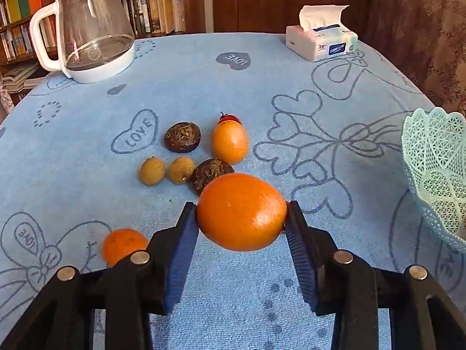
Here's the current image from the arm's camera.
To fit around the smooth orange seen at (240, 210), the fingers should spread 0.04 meters.
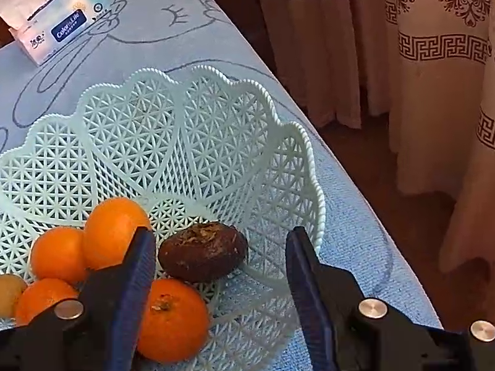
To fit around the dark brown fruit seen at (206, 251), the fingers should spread 0.03 meters.
